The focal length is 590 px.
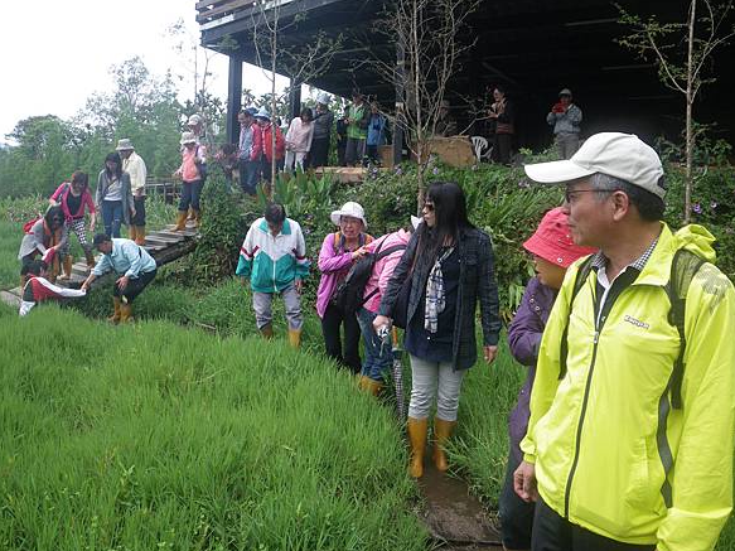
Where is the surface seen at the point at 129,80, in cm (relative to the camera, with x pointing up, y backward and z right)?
(1073, -3255, -1308)

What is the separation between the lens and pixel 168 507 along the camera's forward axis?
2.55 metres

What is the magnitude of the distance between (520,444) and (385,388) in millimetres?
2774

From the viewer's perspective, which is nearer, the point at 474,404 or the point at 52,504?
the point at 52,504

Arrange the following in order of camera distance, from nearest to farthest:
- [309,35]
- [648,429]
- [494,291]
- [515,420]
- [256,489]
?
[648,429]
[515,420]
[256,489]
[494,291]
[309,35]

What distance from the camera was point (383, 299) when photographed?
11.9ft

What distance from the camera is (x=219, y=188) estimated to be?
9.05 meters

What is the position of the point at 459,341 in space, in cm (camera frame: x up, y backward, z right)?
(-38, -341, 53)

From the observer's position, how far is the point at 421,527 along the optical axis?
2932 mm

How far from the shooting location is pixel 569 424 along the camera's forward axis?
5.19ft

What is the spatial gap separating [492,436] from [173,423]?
190 cm

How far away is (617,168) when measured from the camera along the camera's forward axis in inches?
58.0

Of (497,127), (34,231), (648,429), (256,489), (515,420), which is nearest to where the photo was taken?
(648,429)

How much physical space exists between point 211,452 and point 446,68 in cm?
674

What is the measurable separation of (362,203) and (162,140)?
14.3m

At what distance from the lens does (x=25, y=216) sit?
16.7 metres

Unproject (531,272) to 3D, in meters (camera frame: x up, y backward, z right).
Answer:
(0.03, -6.43, 1.79)

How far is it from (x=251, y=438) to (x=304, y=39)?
35.4 ft

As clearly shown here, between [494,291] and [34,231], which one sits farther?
[34,231]

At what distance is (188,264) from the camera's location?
31.1 ft

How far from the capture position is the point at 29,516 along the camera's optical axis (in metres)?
2.48

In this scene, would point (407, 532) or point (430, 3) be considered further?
point (430, 3)

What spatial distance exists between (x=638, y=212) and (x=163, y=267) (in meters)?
9.07
